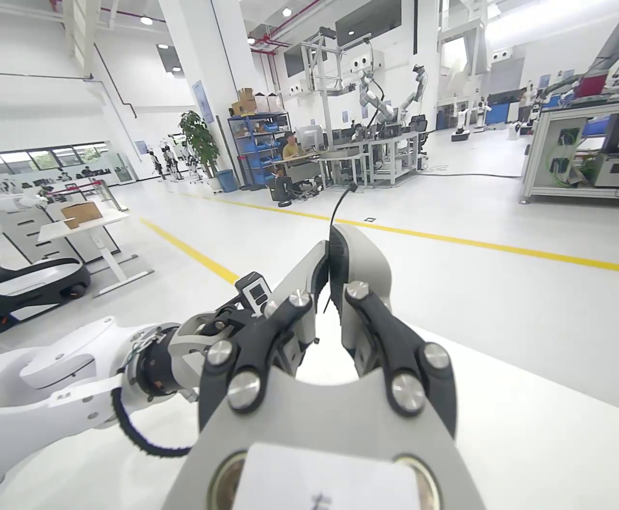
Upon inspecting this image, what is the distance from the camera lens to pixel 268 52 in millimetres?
6192

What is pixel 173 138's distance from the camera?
6.180 m

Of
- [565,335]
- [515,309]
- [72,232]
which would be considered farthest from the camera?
[72,232]

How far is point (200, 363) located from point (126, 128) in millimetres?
8245

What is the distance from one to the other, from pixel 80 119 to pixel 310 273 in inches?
328.28

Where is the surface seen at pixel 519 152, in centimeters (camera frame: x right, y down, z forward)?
(368.6, -165.6, 415.8)

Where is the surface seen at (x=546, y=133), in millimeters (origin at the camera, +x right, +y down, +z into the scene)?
(2158, -1043, 2125)

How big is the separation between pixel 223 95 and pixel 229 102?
6.15 inches

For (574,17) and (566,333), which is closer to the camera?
(566,333)

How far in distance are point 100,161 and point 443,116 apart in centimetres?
914.1

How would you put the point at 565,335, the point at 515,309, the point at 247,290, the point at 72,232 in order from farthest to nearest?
the point at 72,232
the point at 515,309
the point at 565,335
the point at 247,290

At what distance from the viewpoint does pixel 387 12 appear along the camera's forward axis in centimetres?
501.4

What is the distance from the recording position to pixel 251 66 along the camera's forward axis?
4.833 metres

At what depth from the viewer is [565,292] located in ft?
4.270

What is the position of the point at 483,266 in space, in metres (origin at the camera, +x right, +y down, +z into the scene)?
(1.174, 0.211, 1.625)

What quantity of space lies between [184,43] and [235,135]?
67.97 inches

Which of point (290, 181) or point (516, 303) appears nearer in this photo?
point (516, 303)

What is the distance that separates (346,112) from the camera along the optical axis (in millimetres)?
4958

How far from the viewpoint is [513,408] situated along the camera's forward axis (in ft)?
1.054

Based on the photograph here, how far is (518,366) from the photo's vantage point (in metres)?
0.982

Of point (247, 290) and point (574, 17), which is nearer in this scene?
point (247, 290)

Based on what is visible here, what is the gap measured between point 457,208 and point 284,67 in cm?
653.7

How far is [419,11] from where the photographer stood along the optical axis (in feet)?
15.808
